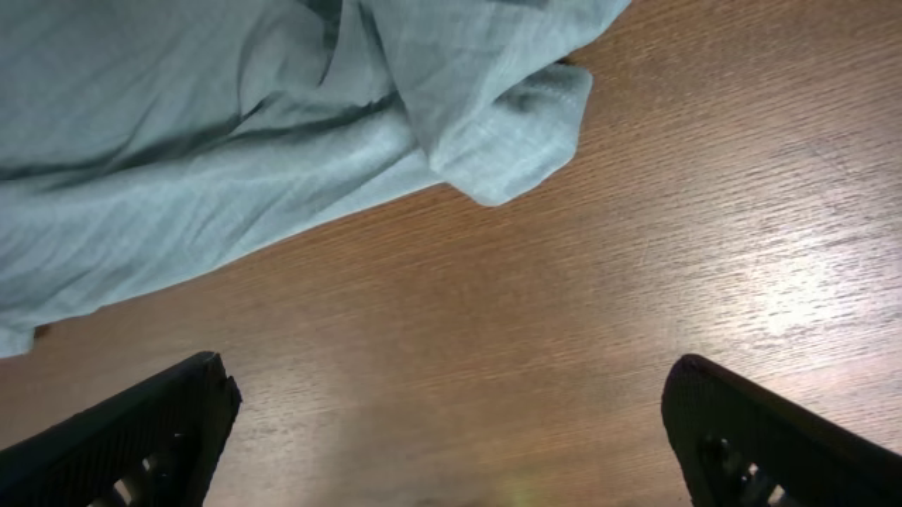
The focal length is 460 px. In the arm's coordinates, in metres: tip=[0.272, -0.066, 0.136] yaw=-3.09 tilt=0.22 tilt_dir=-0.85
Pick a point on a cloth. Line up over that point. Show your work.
Cloth: at (217, 121)
Spot straight below the gripper: (487, 246)
Gap right in the image ≈ -0.137 m
Gap up in the image ≈ 0.063 m
Image right, in the arm's axes = (cos(yaw), sin(yaw)) = (cos(-3.09), sin(-3.09)) = (-0.999, -0.052)
Image up, in the arm's axes = (-sin(yaw), cos(yaw)) = (0.052, -0.999)
Move = gap right × image right + gap up × image up = -0.137 × (-0.999, -0.052) + 0.063 × (0.052, -0.999) = (0.140, -0.056) m
Target = tip + move = (0.272, -0.066) + (0.140, -0.056) = (0.412, -0.122) m
Length of the move = √(0.140² + (-0.056)²) = 0.151 m
Lined up before the move (within 0.02 m)? 0.151 ≥ 0.02, so no
